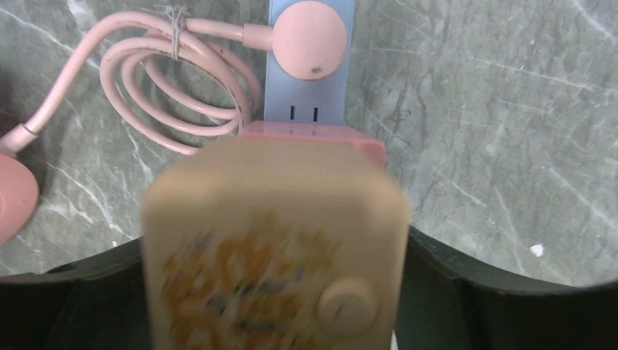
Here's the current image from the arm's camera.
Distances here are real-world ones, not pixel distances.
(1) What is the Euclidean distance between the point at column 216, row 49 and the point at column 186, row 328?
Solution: roughly 15.5 centimetres
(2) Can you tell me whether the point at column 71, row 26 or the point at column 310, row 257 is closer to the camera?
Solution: the point at column 310, row 257
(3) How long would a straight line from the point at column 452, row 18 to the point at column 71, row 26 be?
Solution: roughly 26.1 centimetres
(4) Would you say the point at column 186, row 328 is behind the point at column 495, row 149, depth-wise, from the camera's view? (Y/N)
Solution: N
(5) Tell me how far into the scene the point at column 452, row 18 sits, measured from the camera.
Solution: roughly 21.1 centimetres
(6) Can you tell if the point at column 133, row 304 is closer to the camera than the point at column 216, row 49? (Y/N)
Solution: Y
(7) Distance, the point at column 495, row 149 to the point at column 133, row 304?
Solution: roughly 22.9 centimetres
